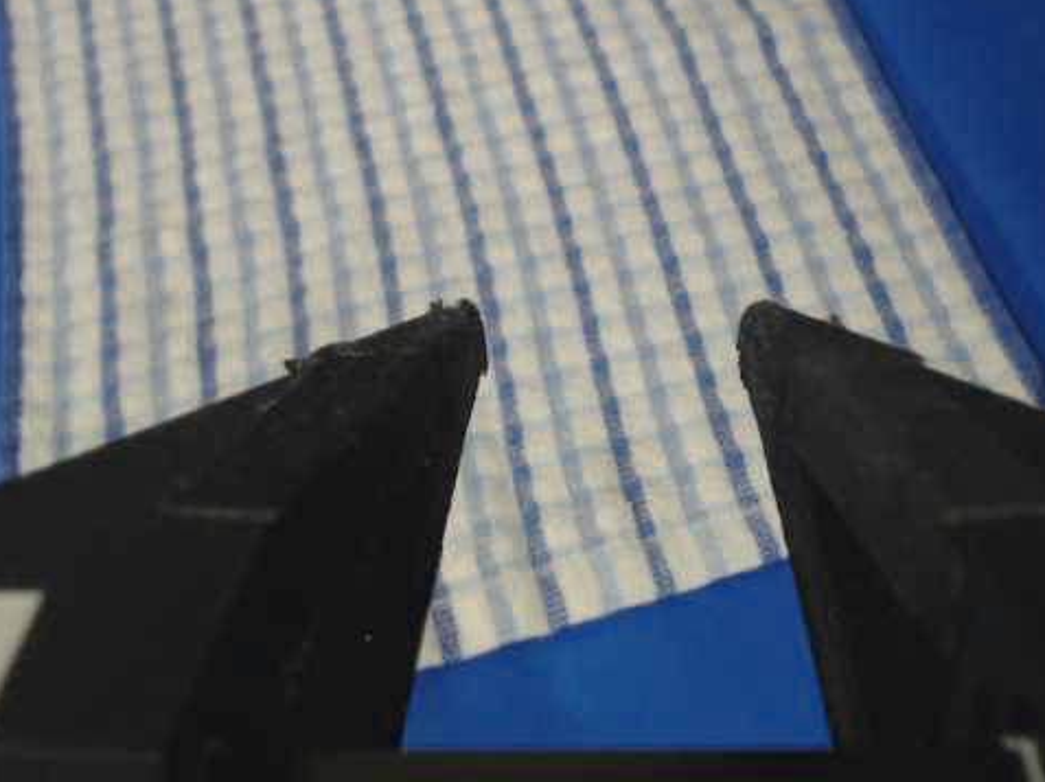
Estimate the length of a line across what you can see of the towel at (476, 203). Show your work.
Physical size ≈ 27.5 cm
Edges: (5, 323), (891, 99)
Apparent size = sqrt((891 - 5)^2 + (323 - 99)^2) = 914 px
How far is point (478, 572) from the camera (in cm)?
35.6
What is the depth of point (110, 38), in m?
0.49
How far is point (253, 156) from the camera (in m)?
0.45
